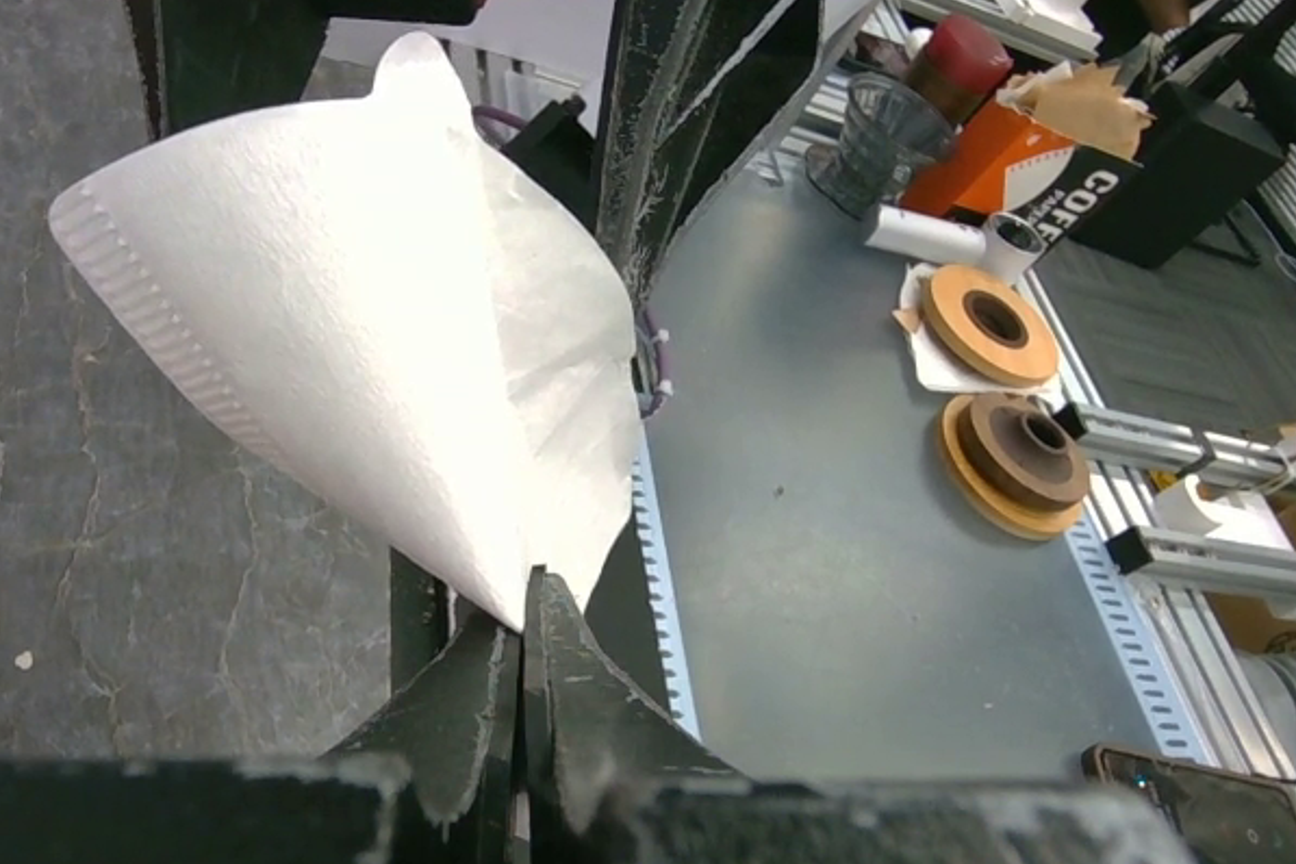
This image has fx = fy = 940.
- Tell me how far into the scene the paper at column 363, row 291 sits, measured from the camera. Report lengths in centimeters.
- Maybe 11.8 centimeters.
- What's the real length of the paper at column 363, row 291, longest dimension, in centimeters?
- About 9.0 centimeters.
